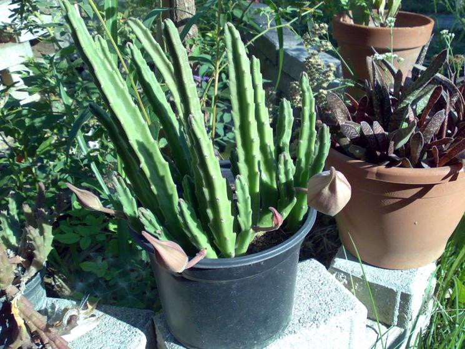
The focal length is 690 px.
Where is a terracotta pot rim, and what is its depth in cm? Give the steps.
Pixel: (398, 171)
Edge pixels: (328, 155), (464, 179)
Span in the image = sqrt((464 - 328)^2 + (179 - 155)^2) = 138 px
Real span ≈ 21.2 cm
Depth = focal length * real span / span in the image = 690 * 21.2 / 138 = 106.0 cm
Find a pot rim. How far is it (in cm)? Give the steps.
Pixel: (247, 257)
Edge pixels: (146, 250), (309, 231)
Span in the image = sqrt((309 - 146)^2 + (250 - 231)^2) = 164 px
Real span ≈ 22.1 cm
Depth = focal length * real span / span in the image = 690 * 22.1 / 164 = 93.0 cm
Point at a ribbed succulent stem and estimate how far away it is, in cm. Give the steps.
Pixel: (129, 121)
Edge pixels: (65, 1), (185, 239)
Span in the image = sqrt((185 - 65)^2 + (239 - 1)^2) = 267 px
Real span ≈ 34.7 cm
Depth = focal length * real span / span in the image = 690 * 34.7 / 267 = 89.7 cm
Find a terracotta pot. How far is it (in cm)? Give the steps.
Pixel: (381, 41)
Edge pixels: (339, 46), (430, 35)
Span in the image = sqrt((430 - 339)^2 + (46 - 35)^2) = 92 px
Real span ≈ 21.2 cm
Depth = focal length * real span / span in the image = 690 * 21.2 / 92 = 159.0 cm
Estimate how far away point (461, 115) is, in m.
1.142
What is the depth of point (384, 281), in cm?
116.5
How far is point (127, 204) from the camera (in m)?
0.943
